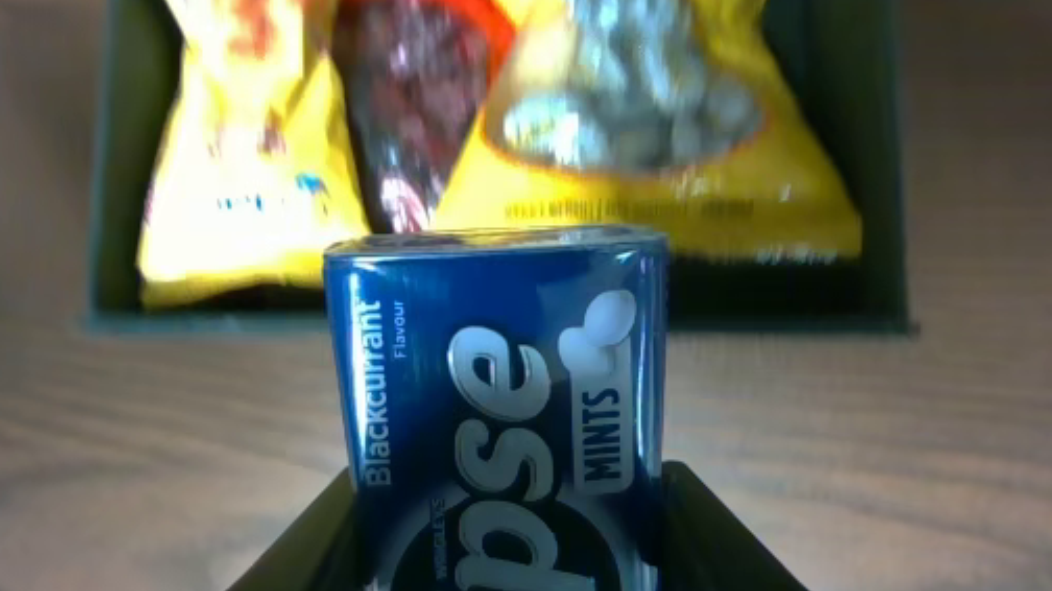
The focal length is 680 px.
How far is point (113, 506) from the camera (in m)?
0.256
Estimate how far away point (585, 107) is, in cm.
17.6
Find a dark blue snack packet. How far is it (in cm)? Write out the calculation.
Pixel: (499, 324)
Opposite edges: (347, 438), (660, 438)
Span in the image = 660 - 347 = 313 px
Physical span ≈ 3.5 cm
Distance from the camera = focal length * physical span / span in the image = 680 * 3.5 / 313 = 7.6 cm
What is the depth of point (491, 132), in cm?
18.4
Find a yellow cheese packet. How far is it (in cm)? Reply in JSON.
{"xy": [253, 203], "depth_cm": 17.6}
